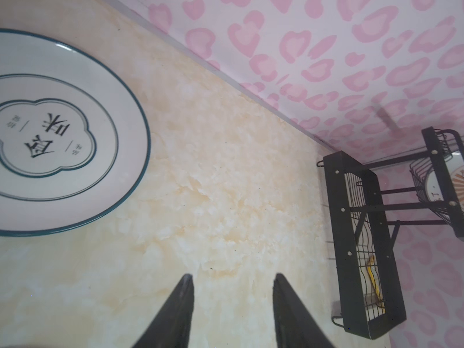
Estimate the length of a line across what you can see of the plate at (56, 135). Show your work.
True span ≈ 20.0 cm
Edges: (55, 40), (55, 232)
Span in pixels = 232 − 40 = 192 px
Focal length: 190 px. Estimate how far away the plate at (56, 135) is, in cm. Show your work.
Distance from the camera = focal length × true span / span in pixels = 190 × 20.0 / 192 = 19.8 cm
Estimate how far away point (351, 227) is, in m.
0.458
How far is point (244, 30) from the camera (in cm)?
36.0
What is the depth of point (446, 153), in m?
0.378
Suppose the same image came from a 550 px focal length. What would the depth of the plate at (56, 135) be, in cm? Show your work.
Distance from the camera = focal length × true span / span in pixels = 550 × 20.0 / 192 = 57.3 cm
